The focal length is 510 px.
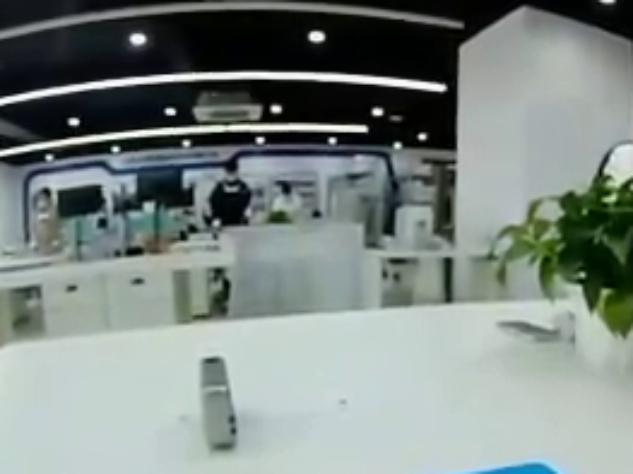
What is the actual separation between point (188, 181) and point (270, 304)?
3844mm

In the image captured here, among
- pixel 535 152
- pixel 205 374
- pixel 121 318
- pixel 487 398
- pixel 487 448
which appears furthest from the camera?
pixel 535 152

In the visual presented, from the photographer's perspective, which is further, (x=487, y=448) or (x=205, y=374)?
(x=205, y=374)

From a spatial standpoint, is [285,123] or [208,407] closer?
[208,407]

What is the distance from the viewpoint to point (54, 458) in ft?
1.55

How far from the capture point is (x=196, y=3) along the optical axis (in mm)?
3457

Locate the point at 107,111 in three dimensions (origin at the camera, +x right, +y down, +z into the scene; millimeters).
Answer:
(-2424, -1486, 5374)

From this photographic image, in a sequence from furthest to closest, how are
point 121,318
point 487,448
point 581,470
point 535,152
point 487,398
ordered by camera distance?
point 535,152 → point 121,318 → point 487,398 → point 487,448 → point 581,470

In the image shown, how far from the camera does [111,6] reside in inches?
129.72

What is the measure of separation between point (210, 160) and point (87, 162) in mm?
1548

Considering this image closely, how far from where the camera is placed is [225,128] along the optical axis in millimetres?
5285

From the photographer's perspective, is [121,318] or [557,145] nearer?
[121,318]

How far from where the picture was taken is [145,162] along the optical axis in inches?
213.53

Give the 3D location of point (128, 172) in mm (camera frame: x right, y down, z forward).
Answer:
(-2121, -784, 5437)

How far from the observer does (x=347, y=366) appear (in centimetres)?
76.4

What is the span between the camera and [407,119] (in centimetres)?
500.3

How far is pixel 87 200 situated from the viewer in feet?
15.76

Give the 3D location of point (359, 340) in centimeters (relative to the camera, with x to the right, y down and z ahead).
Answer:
(8.0, 19.3, 93.5)

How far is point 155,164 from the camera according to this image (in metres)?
5.41

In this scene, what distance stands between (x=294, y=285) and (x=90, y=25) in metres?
3.20

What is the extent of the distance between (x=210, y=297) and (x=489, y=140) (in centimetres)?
217.4

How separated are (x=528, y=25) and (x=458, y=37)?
1.36m

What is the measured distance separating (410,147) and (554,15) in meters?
2.37
